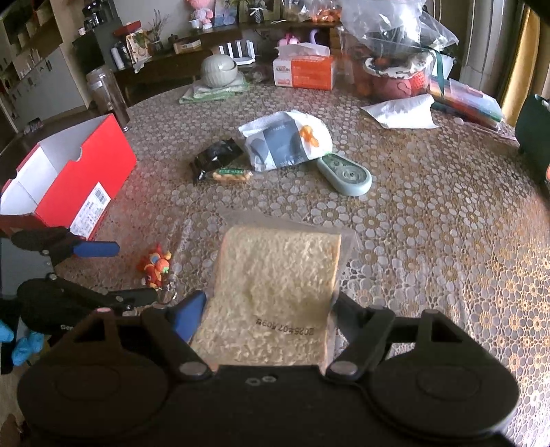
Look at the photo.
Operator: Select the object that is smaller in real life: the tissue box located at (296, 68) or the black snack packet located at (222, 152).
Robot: the black snack packet
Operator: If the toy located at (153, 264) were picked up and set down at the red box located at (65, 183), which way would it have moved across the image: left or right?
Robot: left
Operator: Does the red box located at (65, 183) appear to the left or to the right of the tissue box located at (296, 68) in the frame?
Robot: left
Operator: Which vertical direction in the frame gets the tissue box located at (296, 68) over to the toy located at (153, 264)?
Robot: down
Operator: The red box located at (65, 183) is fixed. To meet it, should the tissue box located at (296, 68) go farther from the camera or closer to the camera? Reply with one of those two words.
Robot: closer
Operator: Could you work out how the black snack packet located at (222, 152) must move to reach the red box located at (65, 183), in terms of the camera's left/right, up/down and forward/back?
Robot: left by 20.6 cm, down by 4.4 cm, back by 7.7 cm
